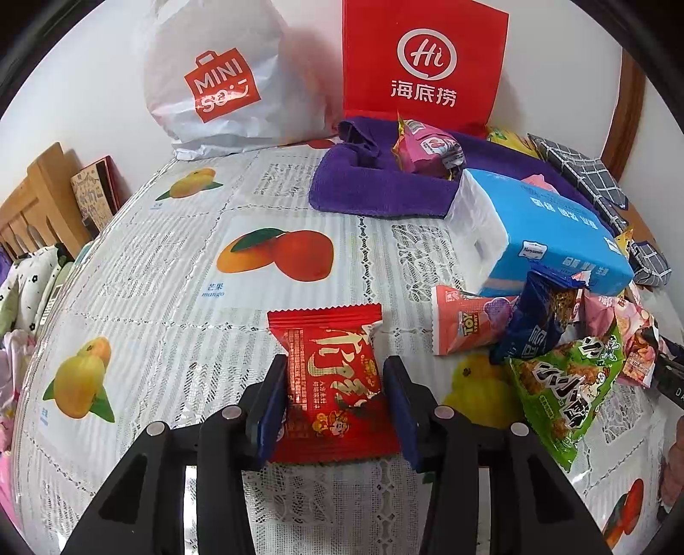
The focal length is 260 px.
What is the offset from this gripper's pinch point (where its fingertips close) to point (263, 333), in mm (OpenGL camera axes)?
(-39, 15, -7)

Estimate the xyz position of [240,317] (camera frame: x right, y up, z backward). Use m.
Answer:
(-0.055, -0.012, -0.143)

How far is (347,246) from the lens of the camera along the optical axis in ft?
0.597

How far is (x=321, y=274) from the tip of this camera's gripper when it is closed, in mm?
60

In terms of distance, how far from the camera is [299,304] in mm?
150

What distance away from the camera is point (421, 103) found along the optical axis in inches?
11.19

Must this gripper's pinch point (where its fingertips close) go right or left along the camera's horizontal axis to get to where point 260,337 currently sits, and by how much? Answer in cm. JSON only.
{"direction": "left", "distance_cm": 4.1}

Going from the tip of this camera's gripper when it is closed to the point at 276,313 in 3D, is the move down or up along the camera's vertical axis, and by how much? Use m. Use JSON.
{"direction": "up", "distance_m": 0.027}

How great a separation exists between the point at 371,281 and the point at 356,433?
0.309 feet

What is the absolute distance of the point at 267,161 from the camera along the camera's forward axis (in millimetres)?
280

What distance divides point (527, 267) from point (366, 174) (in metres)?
0.131

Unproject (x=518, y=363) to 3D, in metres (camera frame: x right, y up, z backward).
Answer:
(0.096, -0.036, -0.112)

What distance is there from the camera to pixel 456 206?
17.9cm

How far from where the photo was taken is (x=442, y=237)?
0.628ft

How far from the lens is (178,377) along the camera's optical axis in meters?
0.118

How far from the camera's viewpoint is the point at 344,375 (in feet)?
0.329

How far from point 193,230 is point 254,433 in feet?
0.620

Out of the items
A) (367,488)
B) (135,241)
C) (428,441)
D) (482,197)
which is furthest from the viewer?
(135,241)

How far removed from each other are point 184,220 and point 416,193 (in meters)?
0.205

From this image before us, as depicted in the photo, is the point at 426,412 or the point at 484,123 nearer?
the point at 426,412

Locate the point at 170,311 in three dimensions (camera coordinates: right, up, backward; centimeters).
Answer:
(-10.7, -0.9, -14.4)

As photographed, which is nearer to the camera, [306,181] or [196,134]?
[306,181]

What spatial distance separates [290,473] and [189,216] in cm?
22.6

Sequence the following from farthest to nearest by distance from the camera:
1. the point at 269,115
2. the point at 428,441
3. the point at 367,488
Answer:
1. the point at 269,115
2. the point at 367,488
3. the point at 428,441

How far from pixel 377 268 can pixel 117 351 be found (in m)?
0.182

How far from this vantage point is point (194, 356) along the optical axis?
0.414ft

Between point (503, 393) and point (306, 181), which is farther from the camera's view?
point (306, 181)
